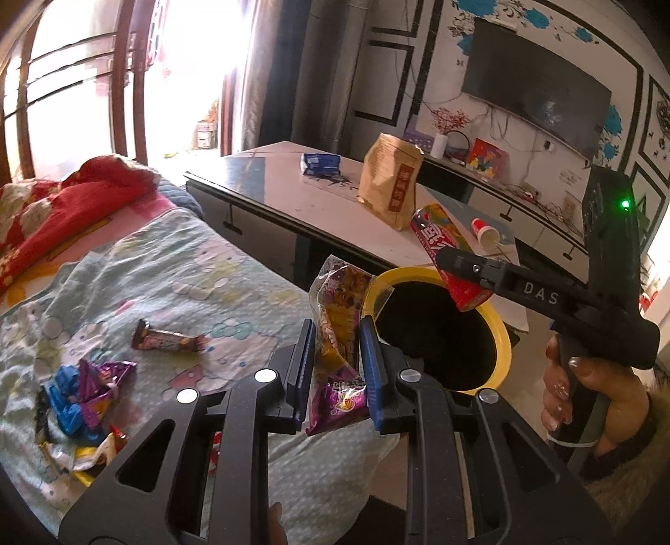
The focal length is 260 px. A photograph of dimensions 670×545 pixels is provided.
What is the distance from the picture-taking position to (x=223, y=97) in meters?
1.490

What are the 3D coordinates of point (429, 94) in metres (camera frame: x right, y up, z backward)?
(0.798, 1.454, -1.720)

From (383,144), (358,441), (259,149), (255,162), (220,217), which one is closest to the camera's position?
(358,441)

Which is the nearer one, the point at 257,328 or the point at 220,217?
the point at 257,328

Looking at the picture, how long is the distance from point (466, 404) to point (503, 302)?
2.148ft

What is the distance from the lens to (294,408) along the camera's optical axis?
0.232ft

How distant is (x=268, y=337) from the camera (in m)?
0.248

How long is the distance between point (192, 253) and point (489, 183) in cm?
192.0

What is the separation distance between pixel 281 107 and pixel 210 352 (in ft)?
6.359

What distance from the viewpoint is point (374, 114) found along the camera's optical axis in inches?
80.81

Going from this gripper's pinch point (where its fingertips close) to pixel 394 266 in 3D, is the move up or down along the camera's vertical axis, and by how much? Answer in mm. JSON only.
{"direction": "up", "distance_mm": 38}

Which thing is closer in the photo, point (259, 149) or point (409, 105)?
point (259, 149)

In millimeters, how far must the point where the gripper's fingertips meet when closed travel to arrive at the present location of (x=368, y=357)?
41

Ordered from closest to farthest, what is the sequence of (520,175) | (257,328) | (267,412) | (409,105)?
(267,412) → (257,328) → (520,175) → (409,105)

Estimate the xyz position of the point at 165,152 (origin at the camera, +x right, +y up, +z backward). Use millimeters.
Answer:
(-1796, 1218, -2107)

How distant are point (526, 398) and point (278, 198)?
1.395m

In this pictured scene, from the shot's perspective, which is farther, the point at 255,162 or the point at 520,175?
the point at 520,175

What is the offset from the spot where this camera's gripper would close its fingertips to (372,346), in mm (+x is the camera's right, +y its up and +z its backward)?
(15, 4, 34)

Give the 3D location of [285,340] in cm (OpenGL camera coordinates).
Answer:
(-5.0, -7.3, -24.9)

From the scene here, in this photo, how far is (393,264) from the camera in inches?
24.34

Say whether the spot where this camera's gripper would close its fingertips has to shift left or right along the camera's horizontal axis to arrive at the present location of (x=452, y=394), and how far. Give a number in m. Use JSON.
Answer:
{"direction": "right", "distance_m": 0.039}

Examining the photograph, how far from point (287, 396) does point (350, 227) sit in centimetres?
66.4

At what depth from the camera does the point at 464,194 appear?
1.661 m

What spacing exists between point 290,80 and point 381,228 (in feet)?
5.276

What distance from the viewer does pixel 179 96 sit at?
5.448 ft

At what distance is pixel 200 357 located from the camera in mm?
212

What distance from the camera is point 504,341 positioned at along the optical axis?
0.361 metres
